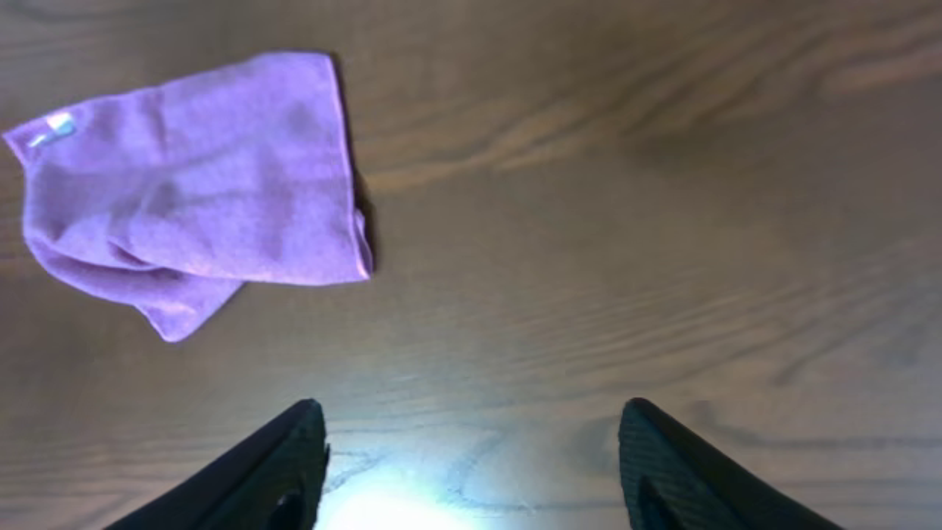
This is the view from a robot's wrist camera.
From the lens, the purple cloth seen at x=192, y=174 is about 0.347 meters away.
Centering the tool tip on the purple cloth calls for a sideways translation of 0.203 meters to the left.
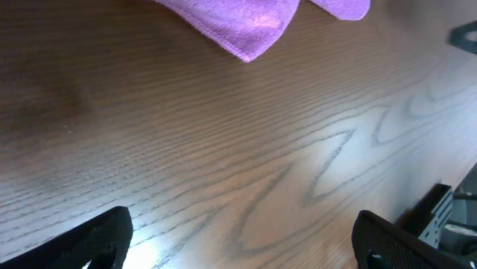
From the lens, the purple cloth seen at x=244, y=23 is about 0.169 meters away.
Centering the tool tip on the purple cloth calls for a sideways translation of 0.003 meters to the right.
